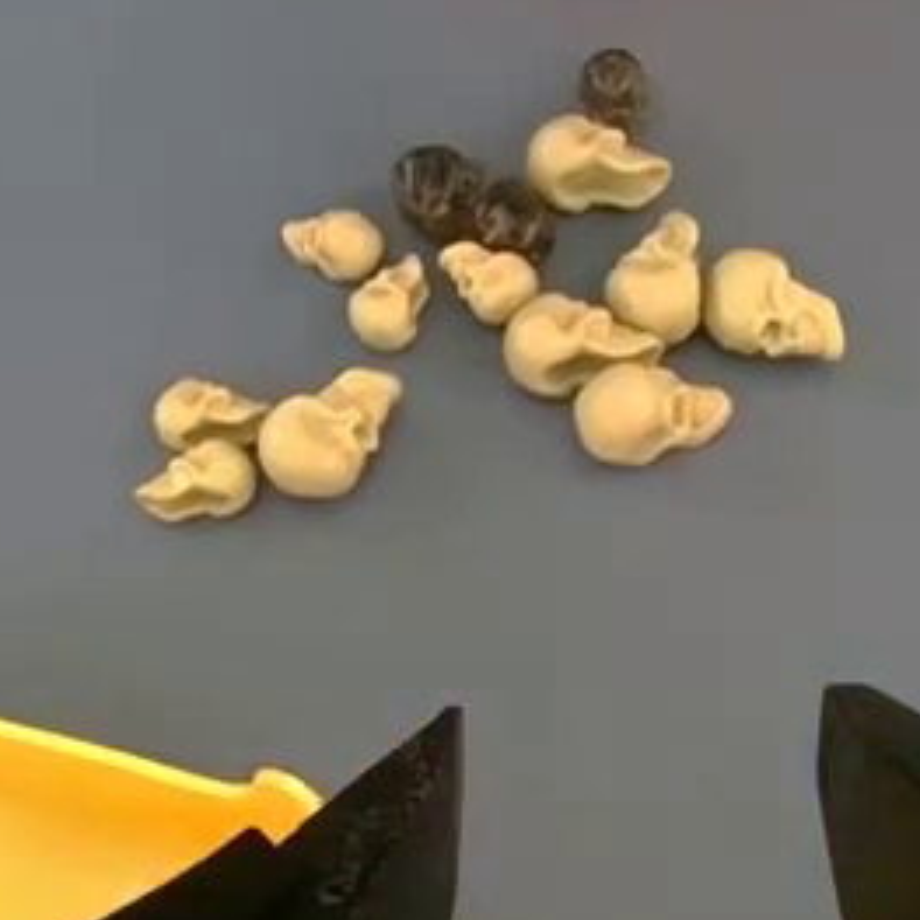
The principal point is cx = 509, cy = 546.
Can you work out the 3D position of the cream skull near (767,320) relative to the camera? Please use x right, y down, z forward and give the numbers in cm. (5.7, -5.1, 25.4)
